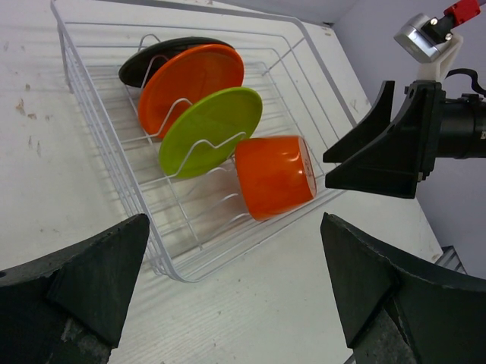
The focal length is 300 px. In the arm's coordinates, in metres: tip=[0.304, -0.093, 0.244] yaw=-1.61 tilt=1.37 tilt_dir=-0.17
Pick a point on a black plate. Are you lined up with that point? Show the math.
Black plate: pixel (132, 71)
Where the gripper would land if lowered straight down: (123, 290)
Offset right in the picture ≈ -0.051 m (measured in the arm's xy plane; from this camera angle, the point appears right of the landing spot)
Offset up in the picture ≈ 0.226 m
Picture right, in the arm's axes = (cos(yaw), sin(yaw)) = (cos(-1.61), sin(-1.61)) = (-0.039, -0.999)
Picture up, in the arm's axes = (-sin(yaw), cos(yaw)) = (0.999, -0.039)
Move = offset right × picture right + offset up × picture up = -0.051 × (-0.039, -0.999) + 0.226 × (0.999, -0.039) = (0.228, 0.042) m
New position = tip + move = (0.304, -0.093) + (0.228, 0.042) = (0.532, -0.051) m
Length of the move = √(0.228² + 0.042²) = 0.232 m
Lined up (within 0.02 m)? 0.232 ≥ 0.02, so no
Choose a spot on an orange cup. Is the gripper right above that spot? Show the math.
Orange cup: pixel (274, 166)
Where the gripper would land if lowered straight down: (123, 290)
Offset right in the picture ≈ 0.117 m
Offset up in the picture ≈ 0.132 m
Picture right, in the arm's axes = (cos(yaw), sin(yaw)) = (cos(-1.61), sin(-1.61)) = (-0.039, -0.999)
Picture up, in the arm's axes = (-sin(yaw), cos(yaw)) = (0.999, -0.039)
Move = offset right × picture right + offset up × picture up = 0.117 × (-0.039, -0.999) + 0.132 × (0.999, -0.039) = (0.127, -0.122) m
New position = tip + move = (0.304, -0.093) + (0.127, -0.122) = (0.431, -0.215) m
Length of the move = √(0.127² + (-0.122)²) = 0.176 m
Lined up (within 0.02 m)? 0.176 ≥ 0.02, so no
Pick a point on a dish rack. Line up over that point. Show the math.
Dish rack: pixel (203, 227)
Where the gripper would land if lowered straight down: (123, 290)
Offset right in the picture ≈ 0.088 m
Offset up in the picture ≈ 0.089 m
Picture right, in the arm's axes = (cos(yaw), sin(yaw)) = (cos(-1.61), sin(-1.61)) = (-0.039, -0.999)
Picture up, in the arm's axes = (-sin(yaw), cos(yaw)) = (0.999, -0.039)
Move = offset right × picture right + offset up × picture up = 0.088 × (-0.039, -0.999) + 0.089 × (0.999, -0.039) = (0.085, -0.091) m
New position = tip + move = (0.304, -0.093) + (0.085, -0.091) = (0.389, -0.184) m
Length of the move = √(0.085² + (-0.091)²) = 0.125 m
Already lined up (within 0.02 m)? 0.125 ≥ 0.02, so no
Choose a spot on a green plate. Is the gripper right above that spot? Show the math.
Green plate: pixel (230, 111)
Where the gripper would land if lowered straight down: (123, 290)
Offset right in the picture ≈ 0.059 m
Offset up in the picture ≈ 0.189 m
Picture right, in the arm's axes = (cos(yaw), sin(yaw)) = (cos(-1.61), sin(-1.61)) = (-0.039, -0.999)
Picture up, in the arm's axes = (-sin(yaw), cos(yaw)) = (0.999, -0.039)
Move = offset right × picture right + offset up × picture up = 0.059 × (-0.039, -0.999) + 0.189 × (0.999, -0.039) = (0.187, -0.066) m
New position = tip + move = (0.304, -0.093) + (0.187, -0.066) = (0.491, -0.159) m
Length of the move = √(0.187² + (-0.066)²) = 0.198 m
Lined up (within 0.02 m)? 0.198 ≥ 0.02, so no
